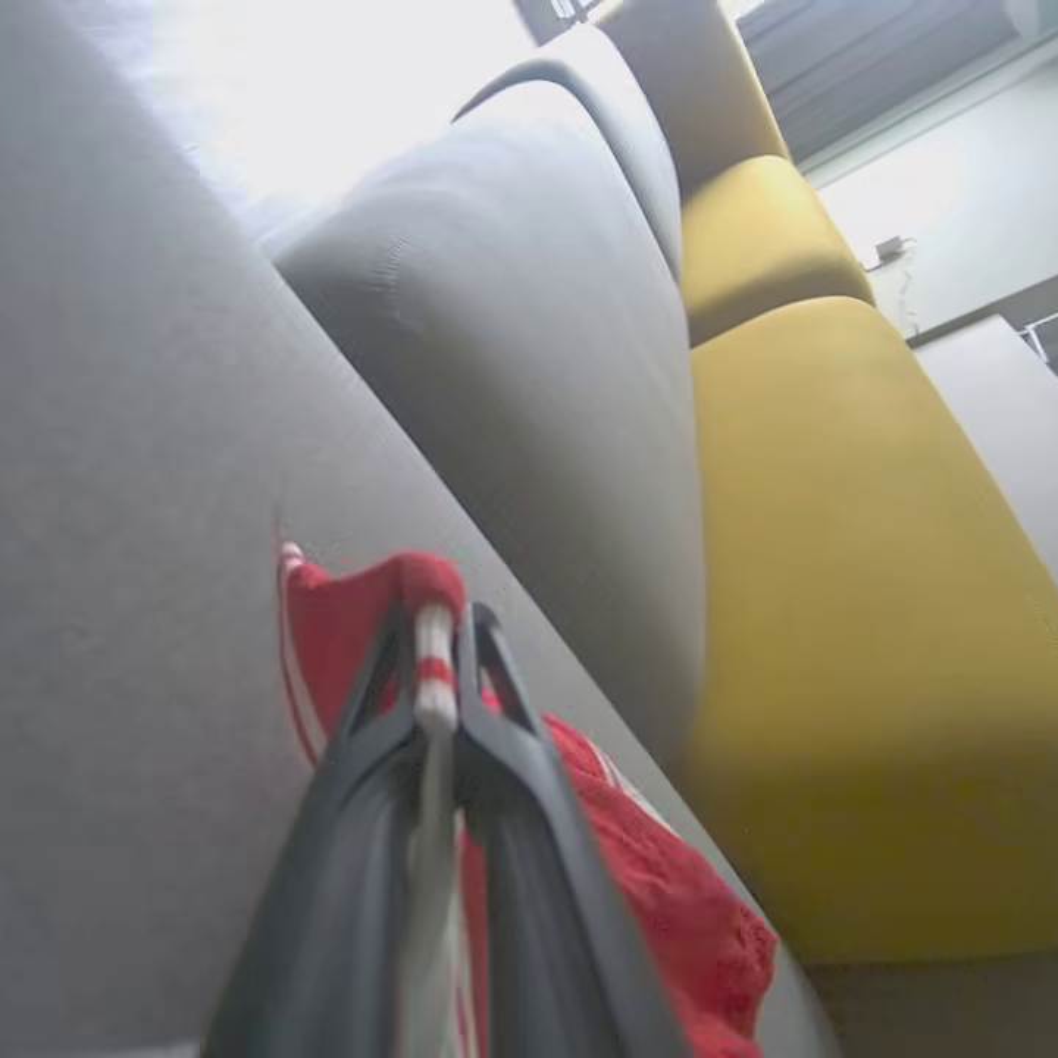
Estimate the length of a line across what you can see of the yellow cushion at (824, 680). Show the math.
Physical size: about 44.0 cm
Endpoints: (682, 761), (1037, 560)
Apparent size = sqrt((1037 - 682)^2 + (761 - 560)^2) = 408 px
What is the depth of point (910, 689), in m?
0.677
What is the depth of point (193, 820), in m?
0.199
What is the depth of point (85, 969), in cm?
16.6
